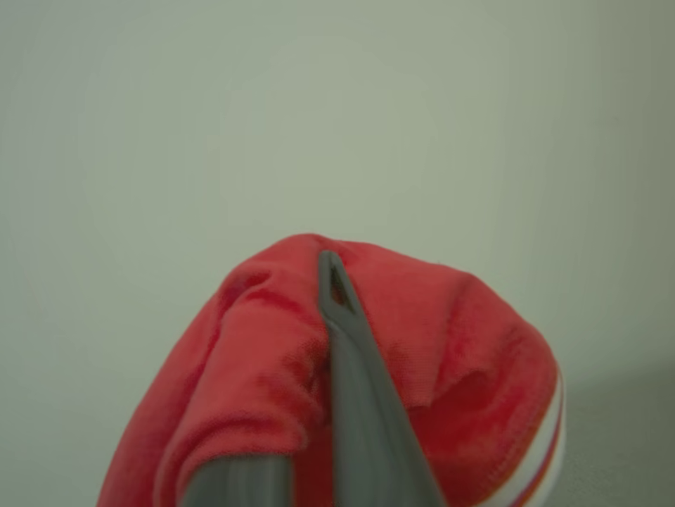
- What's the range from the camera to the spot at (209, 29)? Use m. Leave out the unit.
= 0.452
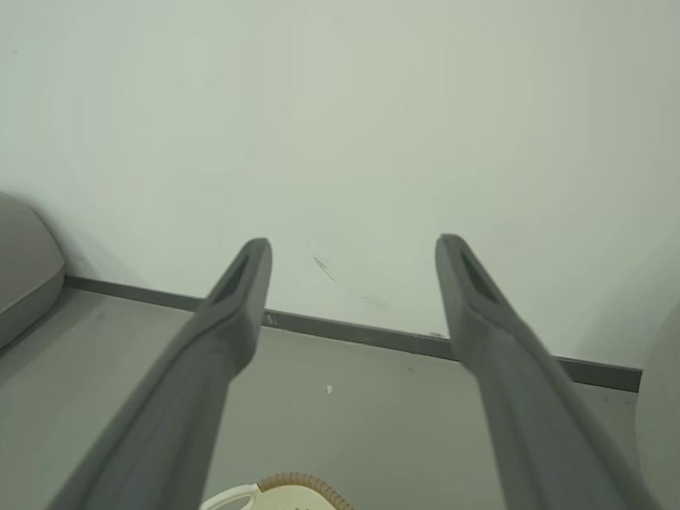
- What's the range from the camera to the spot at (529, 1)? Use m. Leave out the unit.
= 0.382
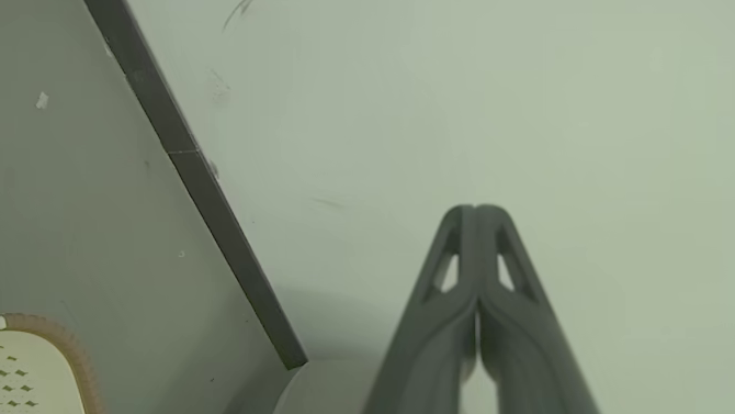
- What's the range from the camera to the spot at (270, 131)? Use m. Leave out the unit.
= 0.656
